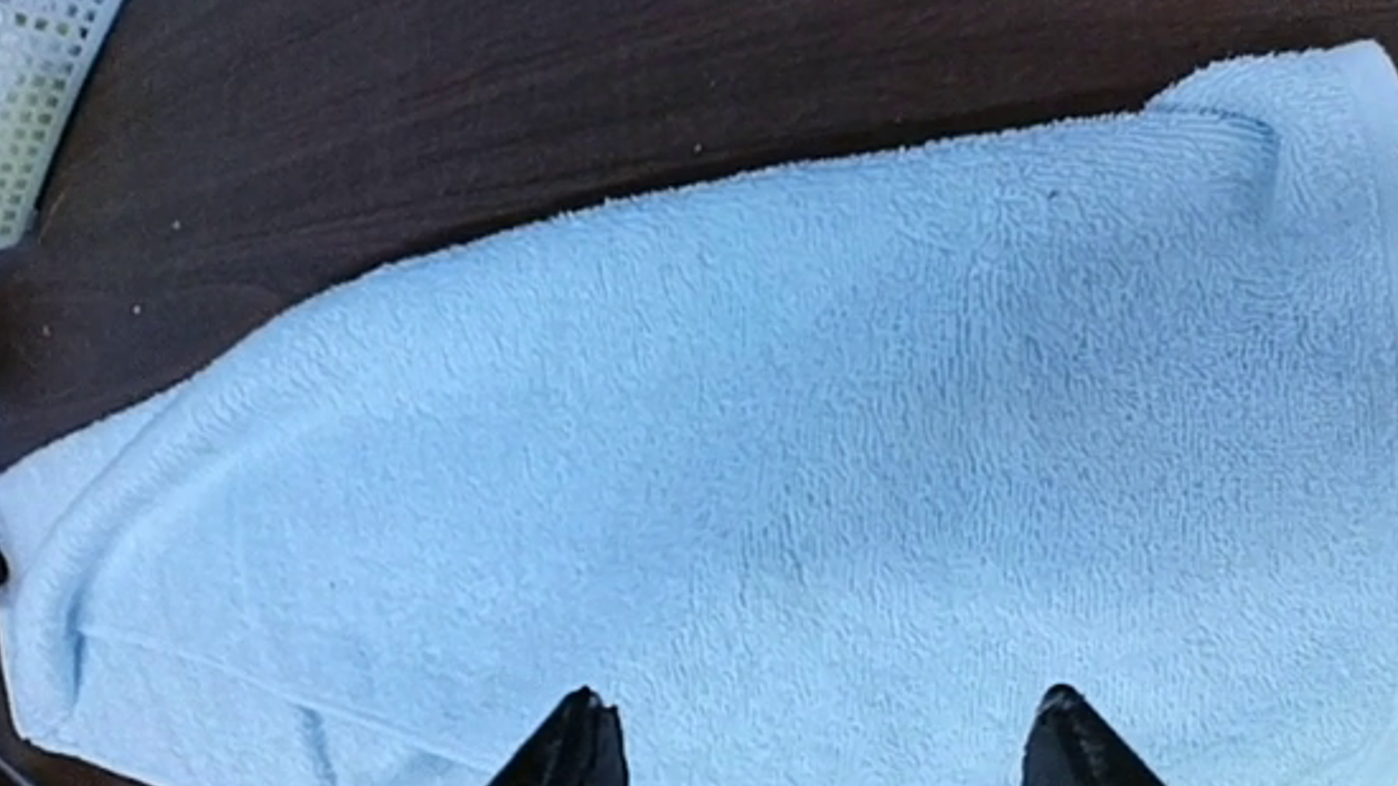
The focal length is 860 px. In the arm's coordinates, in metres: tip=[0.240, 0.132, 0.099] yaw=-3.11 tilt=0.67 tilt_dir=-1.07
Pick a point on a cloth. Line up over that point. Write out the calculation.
Cloth: pixel (819, 456)
Spot straight below the gripper: (954, 599)
Offset right in the image ≈ -0.028 m
Offset up in the image ≈ 0.031 m
Image right, in the arm's axes = (cos(yaw), sin(yaw)) = (cos(-3.11), sin(-3.11)) = (-1.000, -0.032)
Image up, in the arm's axes = (-sin(yaw), cos(yaw)) = (0.032, -1.000)
Move = offset right × image right + offset up × image up = -0.028 × (-1.000, -0.032) + 0.031 × (0.032, -1.000) = (0.029, -0.030) m
Goal = tip + move = (0.240, 0.132) + (0.029, -0.030) = (0.269, 0.102) m
Distance to move = √(0.029² + (-0.030)²) = 0.042 m
Lined up before moving (within 0.02 m)? 0.042 ≥ 0.02, so no
